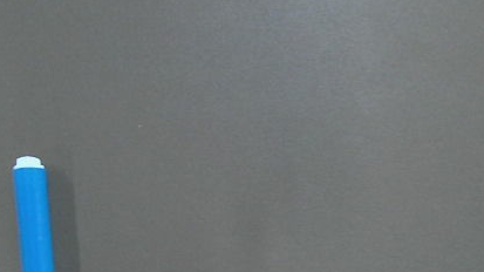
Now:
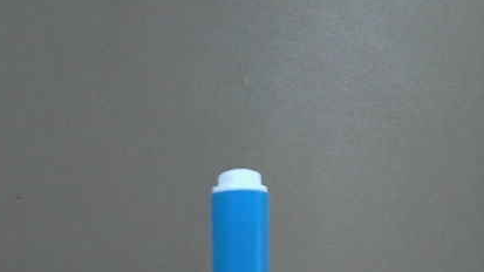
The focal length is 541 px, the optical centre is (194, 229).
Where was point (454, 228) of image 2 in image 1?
[291, 31]
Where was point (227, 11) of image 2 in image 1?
out of view
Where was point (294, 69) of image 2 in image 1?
out of view
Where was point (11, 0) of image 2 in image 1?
out of view
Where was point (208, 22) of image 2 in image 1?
out of view
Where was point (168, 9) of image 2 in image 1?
out of view
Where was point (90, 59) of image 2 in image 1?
out of view
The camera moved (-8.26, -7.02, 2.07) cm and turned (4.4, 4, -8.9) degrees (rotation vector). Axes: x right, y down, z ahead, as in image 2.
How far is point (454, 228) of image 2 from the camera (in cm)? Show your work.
In image 1: (291, 31)
Lens distortion: small
Without the rotation = (291, 31) rotated by (-4.4, -4, 8.9) degrees = (276, 92)
Parallax in x = 276 - 454 = -178 px
Pixels from centre = 276 - 194 = 82 px
Depth = (focal length × move right - pixels from centre × move ahead) / parallax = (541 × (-8.26) - 82 × 2.07) / (-178) = (-4468.66 - 169.74) / (-178) = -4638.4 / (-178) = 26.1 cm
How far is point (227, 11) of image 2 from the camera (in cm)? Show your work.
In image 1: out of view, so can't triangulate
Depth by eye ≈ 27.3 cm
